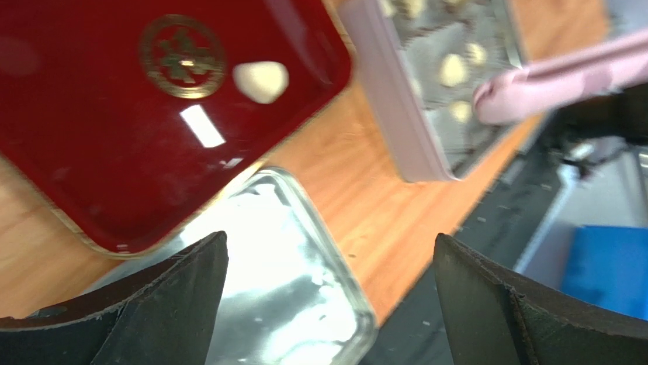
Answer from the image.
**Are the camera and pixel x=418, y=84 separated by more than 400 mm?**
no

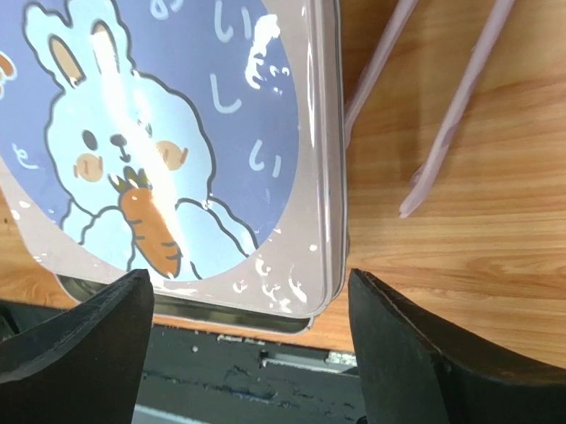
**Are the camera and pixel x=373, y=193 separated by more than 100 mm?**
yes

